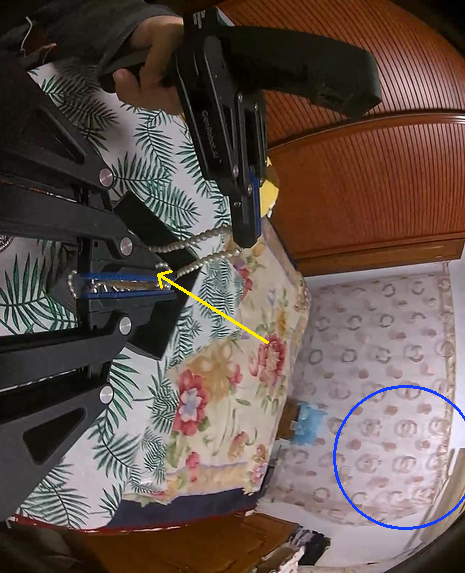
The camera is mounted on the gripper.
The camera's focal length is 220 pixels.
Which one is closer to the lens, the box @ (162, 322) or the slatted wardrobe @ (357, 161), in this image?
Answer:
The box
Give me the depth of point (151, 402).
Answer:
9.6 inches
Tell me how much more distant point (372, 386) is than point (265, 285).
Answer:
13.4 inches
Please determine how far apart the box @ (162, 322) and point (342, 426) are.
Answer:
74.9 inches
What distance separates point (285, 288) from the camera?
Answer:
46.4 inches
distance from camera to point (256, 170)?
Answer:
6.1 inches
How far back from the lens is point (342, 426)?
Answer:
53.2 inches
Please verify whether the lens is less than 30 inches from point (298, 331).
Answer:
No
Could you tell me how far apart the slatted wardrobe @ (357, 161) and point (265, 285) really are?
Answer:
28.5 inches
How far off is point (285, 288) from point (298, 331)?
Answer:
12.6 inches
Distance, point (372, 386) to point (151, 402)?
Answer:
74.0 inches
